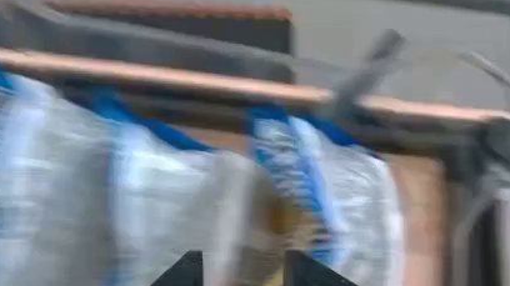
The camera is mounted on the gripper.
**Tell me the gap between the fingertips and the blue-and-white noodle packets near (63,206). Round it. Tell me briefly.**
Around 0.09 m to the blue-and-white noodle packets near (63,206).

